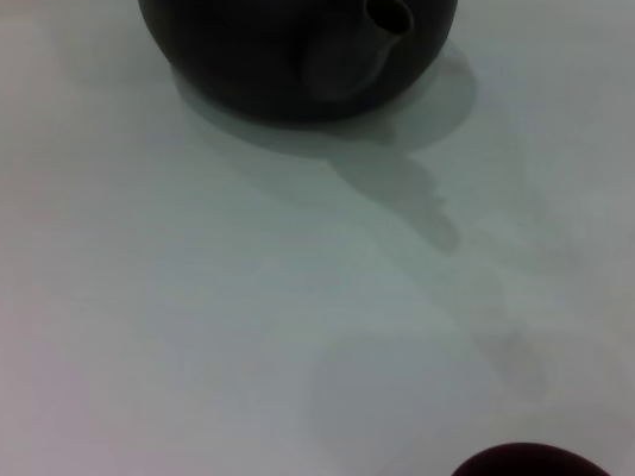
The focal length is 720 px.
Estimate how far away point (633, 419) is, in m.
0.221
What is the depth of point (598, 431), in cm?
21.7
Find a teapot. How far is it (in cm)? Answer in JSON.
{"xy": [297, 12], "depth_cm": 24.4}
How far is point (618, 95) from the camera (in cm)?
34.6
